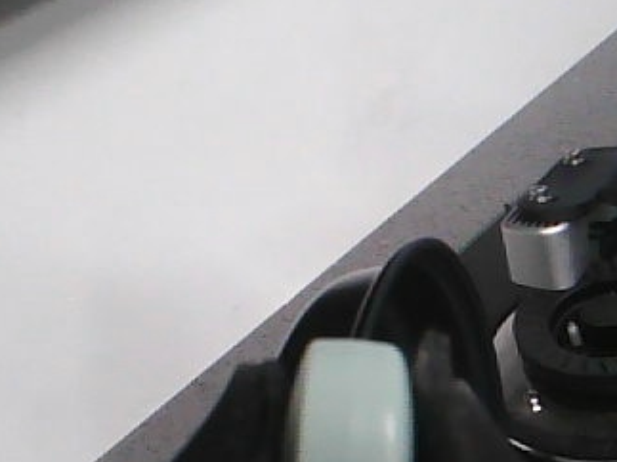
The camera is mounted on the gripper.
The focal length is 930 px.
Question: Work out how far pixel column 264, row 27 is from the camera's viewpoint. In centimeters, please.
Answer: 66.4 cm

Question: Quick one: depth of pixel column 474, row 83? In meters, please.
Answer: 0.818 m

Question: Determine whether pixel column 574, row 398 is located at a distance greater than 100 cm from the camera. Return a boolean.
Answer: false

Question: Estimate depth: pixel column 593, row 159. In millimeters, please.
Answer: 326 mm

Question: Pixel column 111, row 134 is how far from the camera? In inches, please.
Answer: 23.8 in

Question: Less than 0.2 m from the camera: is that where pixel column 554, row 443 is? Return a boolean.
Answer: false

